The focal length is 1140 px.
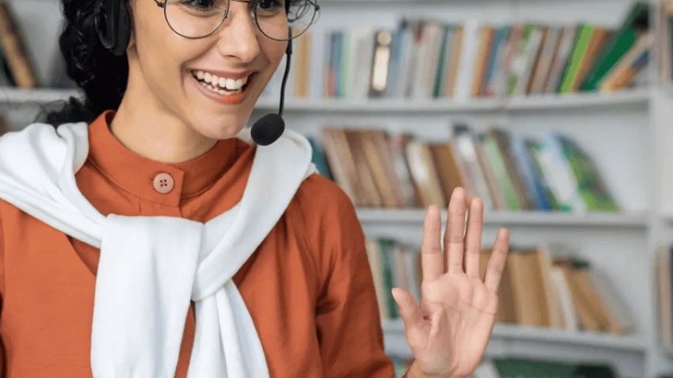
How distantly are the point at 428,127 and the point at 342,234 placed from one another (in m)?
2.52

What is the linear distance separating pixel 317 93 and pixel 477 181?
60 cm

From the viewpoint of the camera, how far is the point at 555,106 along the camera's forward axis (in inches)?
143

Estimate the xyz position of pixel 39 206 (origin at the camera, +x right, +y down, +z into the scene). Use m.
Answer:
(-0.34, 0.02, 1.28)

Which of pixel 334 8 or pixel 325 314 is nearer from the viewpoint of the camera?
pixel 325 314

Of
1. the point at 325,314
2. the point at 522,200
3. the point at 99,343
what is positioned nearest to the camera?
the point at 99,343

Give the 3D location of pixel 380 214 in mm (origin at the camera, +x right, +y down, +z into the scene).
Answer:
(139, 82, 3666)

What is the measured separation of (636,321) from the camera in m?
3.63

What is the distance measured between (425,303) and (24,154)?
50cm

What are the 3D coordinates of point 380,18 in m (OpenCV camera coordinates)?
(0.15, -0.59, 4.00)

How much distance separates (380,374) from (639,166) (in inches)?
94.0

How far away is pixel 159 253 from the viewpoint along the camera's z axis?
4.14 ft

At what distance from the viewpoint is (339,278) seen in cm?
146

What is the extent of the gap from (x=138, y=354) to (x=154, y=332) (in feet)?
0.11

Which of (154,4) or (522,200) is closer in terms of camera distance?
(154,4)

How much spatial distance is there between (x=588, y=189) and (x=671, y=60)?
495 mm

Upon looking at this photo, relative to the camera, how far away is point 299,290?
139 cm

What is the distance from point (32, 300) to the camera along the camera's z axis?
127 centimetres

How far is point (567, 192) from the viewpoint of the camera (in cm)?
359

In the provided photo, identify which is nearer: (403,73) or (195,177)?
(195,177)

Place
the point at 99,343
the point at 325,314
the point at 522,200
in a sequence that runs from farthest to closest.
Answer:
1. the point at 522,200
2. the point at 325,314
3. the point at 99,343

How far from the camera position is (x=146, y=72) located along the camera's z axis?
1355 millimetres

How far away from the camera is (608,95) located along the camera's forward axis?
3.43m
